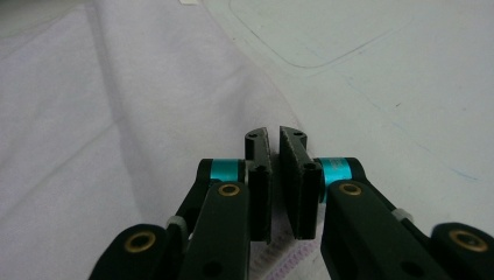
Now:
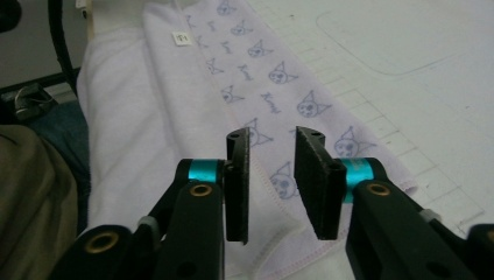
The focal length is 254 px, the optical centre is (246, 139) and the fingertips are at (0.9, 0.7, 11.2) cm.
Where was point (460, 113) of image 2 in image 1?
[389, 115]
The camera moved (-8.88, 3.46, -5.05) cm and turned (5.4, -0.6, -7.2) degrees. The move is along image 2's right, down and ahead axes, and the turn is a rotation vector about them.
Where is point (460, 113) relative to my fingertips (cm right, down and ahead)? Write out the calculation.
In image 1: (389, 115)
Lens distortion: small
Corrected for the turn = (389, 115) rotated by (-5.4, 0.6, 7.2) degrees = (393, 157)
Disparity in x = 393 − 460 = -67 px
Pixels from centre = 393 − 246 = 147 px
Depth = (focal length × move right − pixels from centre × move ahead) / disparity = (254 × (-8.88) − 147 × (-5.05)) / (-67) = (-2255.52 − (-742.35)) / (-67) = -1513.17 / (-67) = 22.6 cm
Right of the camera ≈ 19.2 cm
Down from the camera ≈ -2.3 cm
Offset = (right, down, depth) − fingertips = (19.2, -2.3, 22.6) − (0.9, 0.7, 11.2) = (18.3, -3.0, 11.4) cm
Between the fingers? no
